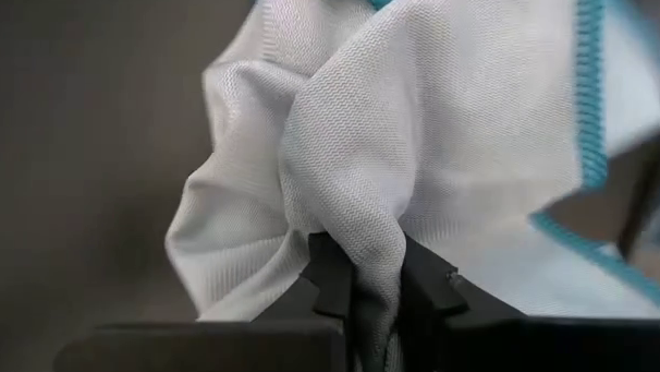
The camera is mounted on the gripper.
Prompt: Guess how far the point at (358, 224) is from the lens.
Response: 8.1 cm

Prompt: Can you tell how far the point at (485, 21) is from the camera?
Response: 11.2 cm

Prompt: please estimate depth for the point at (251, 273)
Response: 11.0 cm

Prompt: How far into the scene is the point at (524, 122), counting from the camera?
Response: 12.0 cm

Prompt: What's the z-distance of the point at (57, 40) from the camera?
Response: 10.3 cm

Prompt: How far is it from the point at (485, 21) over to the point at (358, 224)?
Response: 8.2 cm

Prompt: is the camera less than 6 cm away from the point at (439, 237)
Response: no

